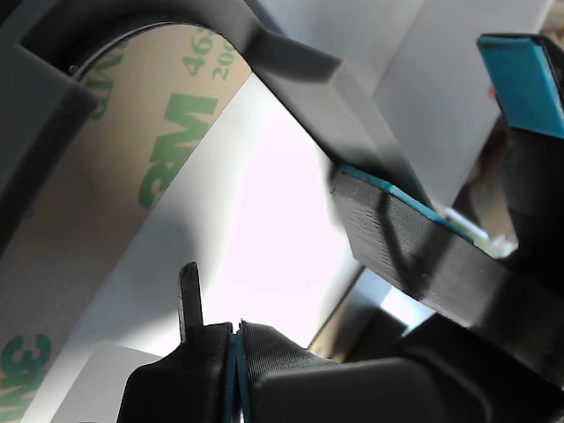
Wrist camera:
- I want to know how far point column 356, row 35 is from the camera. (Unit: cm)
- Approximately 30.5 centimeters.
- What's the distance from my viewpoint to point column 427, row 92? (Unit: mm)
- Roughly 324 millimeters from the viewpoint.
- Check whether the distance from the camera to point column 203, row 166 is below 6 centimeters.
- No.
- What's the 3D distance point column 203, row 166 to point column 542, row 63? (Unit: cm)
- approx 9.1 centimeters
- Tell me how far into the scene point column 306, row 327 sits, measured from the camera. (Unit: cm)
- Somewhere near 18.9 centimeters.
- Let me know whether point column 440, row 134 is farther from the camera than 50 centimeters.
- No.
